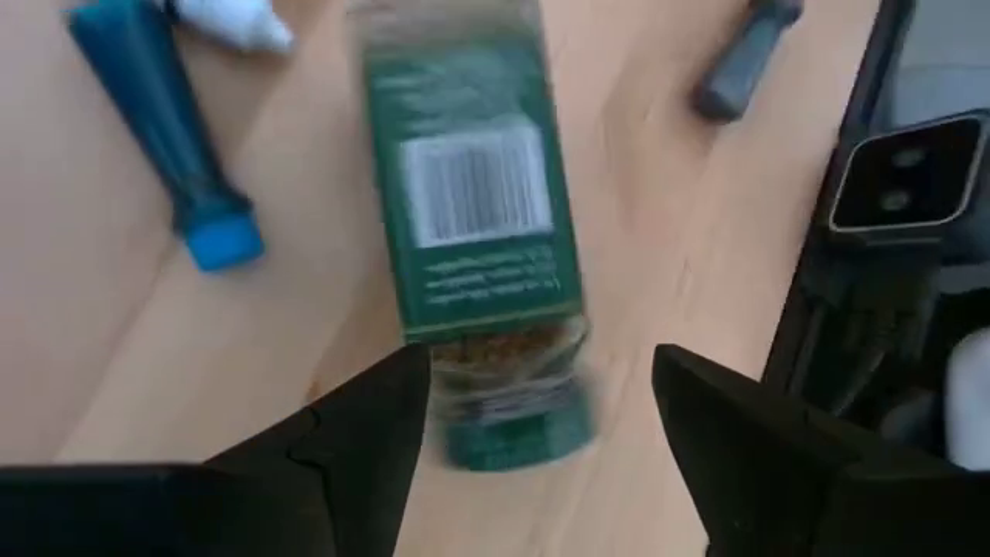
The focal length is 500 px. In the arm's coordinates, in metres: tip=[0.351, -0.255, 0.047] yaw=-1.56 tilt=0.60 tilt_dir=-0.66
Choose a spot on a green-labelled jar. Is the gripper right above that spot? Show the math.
Green-labelled jar: pixel (483, 232)
Spot straight below the gripper: (538, 369)
Offset right in the image ≈ -0.016 m
Offset up in the image ≈ 0.028 m
Image right, in the arm's axes = (cos(yaw), sin(yaw)) = (cos(-1.56), sin(-1.56)) = (0.011, -1.000)
Image up, in the arm's axes = (-sin(yaw), cos(yaw)) = (1.000, 0.011)
Move = offset right × image right + offset up × image up = -0.016 × (0.011, -1.000) + 0.028 × (1.000, 0.011) = (0.028, 0.016) m
Goal = tip + move = (0.351, -0.255) + (0.028, 0.016) = (0.379, -0.239) m
Distance to move = √(0.028² + 0.016²) = 0.032 m
Lined up (within 0.02 m)? 0.032 ≥ 0.02, so no
